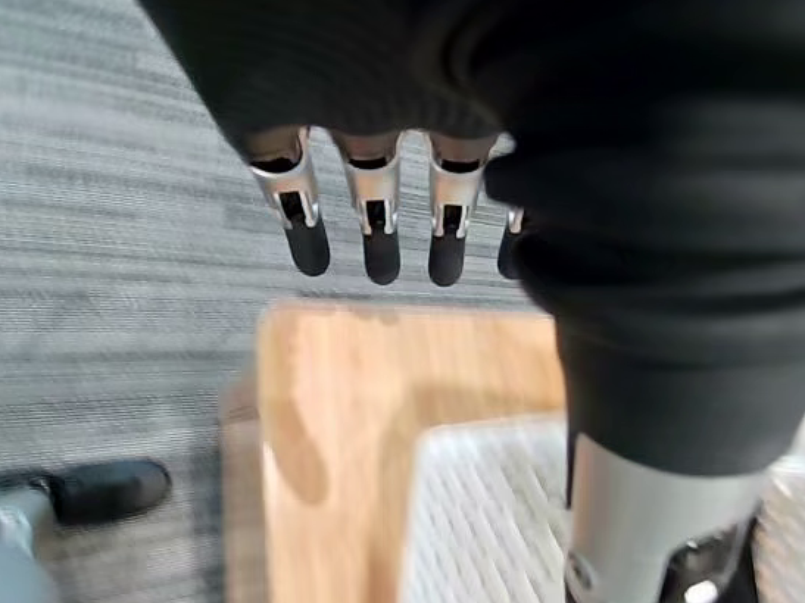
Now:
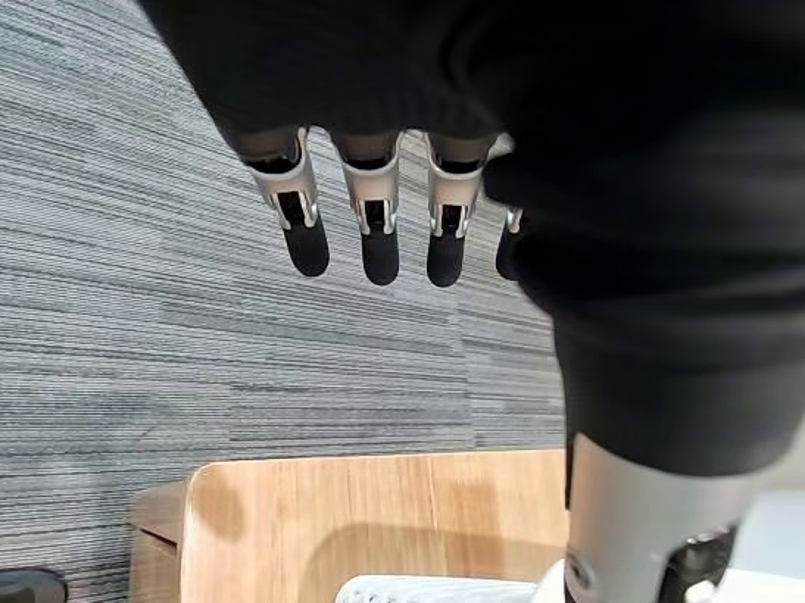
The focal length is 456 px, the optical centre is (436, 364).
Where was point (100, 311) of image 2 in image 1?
[170, 223]
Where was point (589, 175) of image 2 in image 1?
on the gripper
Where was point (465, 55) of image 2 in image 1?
on the gripper
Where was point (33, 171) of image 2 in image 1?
[91, 85]
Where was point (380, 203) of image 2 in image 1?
on the gripper
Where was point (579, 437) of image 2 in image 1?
on the gripper
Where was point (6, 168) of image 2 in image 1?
[67, 83]
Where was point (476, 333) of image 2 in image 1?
hidden
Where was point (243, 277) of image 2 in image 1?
hidden
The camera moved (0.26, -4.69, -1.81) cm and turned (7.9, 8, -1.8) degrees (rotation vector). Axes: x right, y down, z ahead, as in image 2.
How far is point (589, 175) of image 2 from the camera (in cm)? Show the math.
Match in image 1: it moves with the camera, so can't triangulate
Depth: about 5.2 cm
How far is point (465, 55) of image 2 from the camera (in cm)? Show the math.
Match in image 1: it moves with the camera, so can't triangulate
Depth: about 5.4 cm
